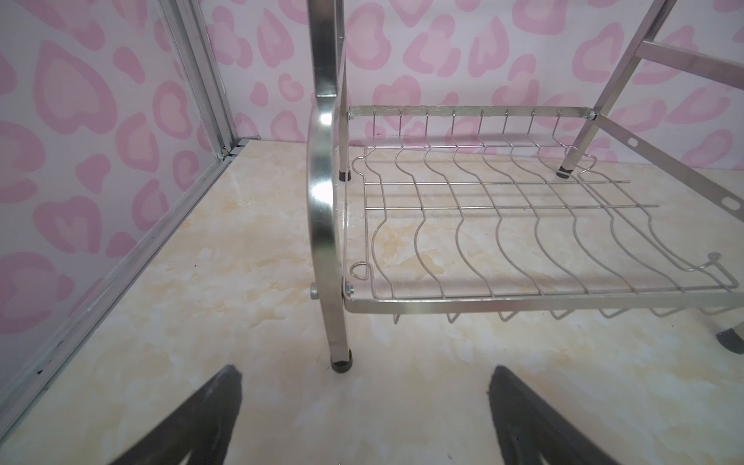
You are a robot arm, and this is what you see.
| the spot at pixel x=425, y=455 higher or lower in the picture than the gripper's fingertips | lower |
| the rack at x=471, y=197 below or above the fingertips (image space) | above |
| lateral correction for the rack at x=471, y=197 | right 5.7 inches |
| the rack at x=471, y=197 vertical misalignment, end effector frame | down 1.0 inches |
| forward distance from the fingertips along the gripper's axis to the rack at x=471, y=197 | 9.9 inches |
